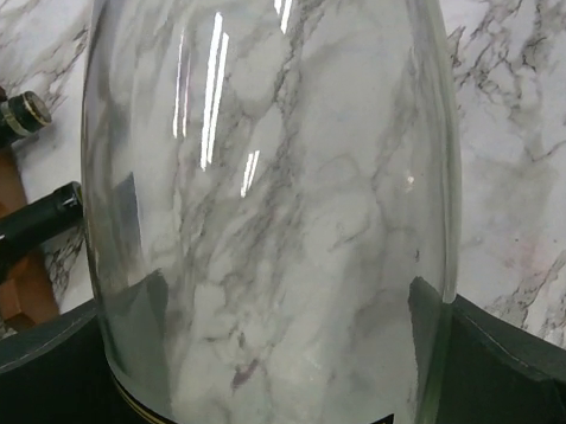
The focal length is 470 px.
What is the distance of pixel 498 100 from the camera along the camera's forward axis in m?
0.304

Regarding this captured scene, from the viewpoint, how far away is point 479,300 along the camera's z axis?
10.73 inches

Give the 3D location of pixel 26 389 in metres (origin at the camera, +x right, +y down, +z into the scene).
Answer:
(-0.045, 0.031, 0.081)

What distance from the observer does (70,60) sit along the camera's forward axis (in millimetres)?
420

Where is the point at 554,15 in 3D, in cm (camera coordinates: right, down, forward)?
(18.5, -13.4, 31.0)

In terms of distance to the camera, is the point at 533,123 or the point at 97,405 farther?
the point at 533,123

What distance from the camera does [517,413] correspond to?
0.075 m

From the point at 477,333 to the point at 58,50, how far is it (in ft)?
1.462

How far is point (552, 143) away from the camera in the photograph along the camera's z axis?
11.30 inches

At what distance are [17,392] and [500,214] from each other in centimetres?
27.4

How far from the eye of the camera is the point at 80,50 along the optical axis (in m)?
0.421

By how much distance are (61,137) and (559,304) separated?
1.280ft

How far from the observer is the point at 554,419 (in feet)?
0.209

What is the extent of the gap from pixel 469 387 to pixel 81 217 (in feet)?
0.991

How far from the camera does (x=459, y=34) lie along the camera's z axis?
0.326 m

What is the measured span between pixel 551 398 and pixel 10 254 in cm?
35.0

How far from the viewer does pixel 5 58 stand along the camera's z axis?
445 millimetres

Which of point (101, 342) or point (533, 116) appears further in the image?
point (533, 116)

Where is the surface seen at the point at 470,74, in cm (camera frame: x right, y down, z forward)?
(12.9, -9.5, 31.5)

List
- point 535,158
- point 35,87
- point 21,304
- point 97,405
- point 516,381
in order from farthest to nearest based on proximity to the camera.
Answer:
point 35,87 > point 21,304 > point 535,158 > point 97,405 > point 516,381

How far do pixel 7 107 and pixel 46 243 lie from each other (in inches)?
4.23

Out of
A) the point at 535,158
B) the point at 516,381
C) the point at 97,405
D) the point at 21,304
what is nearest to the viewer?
the point at 516,381

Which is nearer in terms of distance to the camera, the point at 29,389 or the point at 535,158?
the point at 29,389
